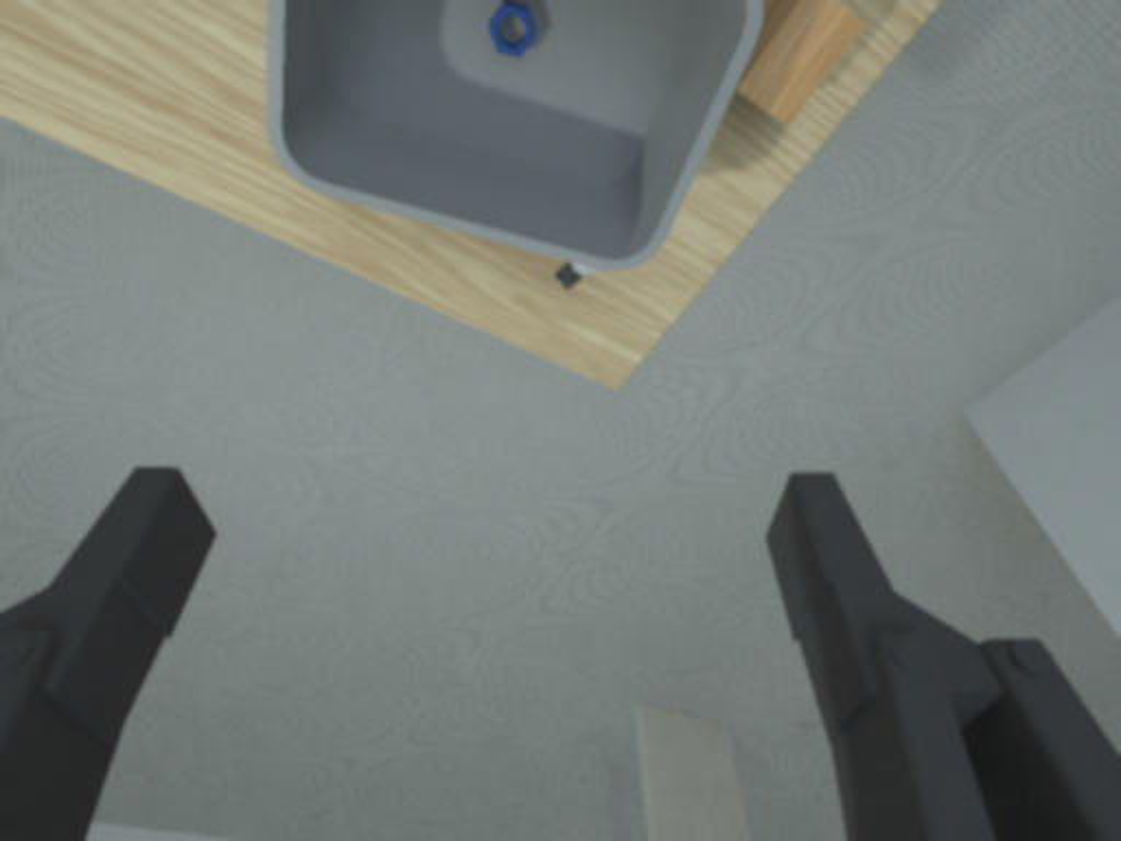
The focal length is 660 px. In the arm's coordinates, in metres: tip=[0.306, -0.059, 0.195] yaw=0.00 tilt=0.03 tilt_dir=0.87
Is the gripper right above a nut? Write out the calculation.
Nut: at (498, 36)
Going straight down, the gripper lands at: (522, 53)
Error right in the picture ≈ -0.010 m
Error up in the picture ≈ 0.009 m
Picture right, in the arm's axes = (cos(yaw), sin(yaw)) = (cos(0.00), sin(0.00)) = (1.000, 0.000)
Picture up, in the arm's axes = (-sin(yaw), cos(yaw)) = (0.000, 1.000)
Move = error right × picture right + error up × picture up = -0.010 × (1.000, 0.000) + 0.009 × (0.000, 1.000) = (-0.010, 0.009) m
New position = tip + move = (0.306, -0.059) + (-0.010, 0.009) = (0.296, -0.050) m
Distance to move = √((-0.010)² + 0.009²) = 0.013 m
Lined up (within 0.02 m)? 0.013 < 0.02, so yes
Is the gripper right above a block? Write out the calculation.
Block: at (795, 53)
Going straight down, the gripper lands at: (522, 53)
Error right in the picture ≈ 0.119 m
Error up in the picture ≈ 0.010 m
Picture right, in the arm's axes = (cos(yaw), sin(yaw)) = (cos(0.00), sin(0.00)) = (1.000, 0.000)
Picture up, in the arm's axes = (-sin(yaw), cos(yaw)) = (0.000, 1.000)
Move = error right × picture right + error up × picture up = 0.119 × (1.000, 0.000) + 0.010 × (0.000, 1.000) = (0.119, 0.010) m
New position = tip + move = (0.306, -0.059) + (0.119, 0.010) = (0.425, -0.049) m
Distance to move = √(0.119² + 0.010²) = 0.119 m
Lined up (within 0.02 m)? 0.119 ≥ 0.02, so no
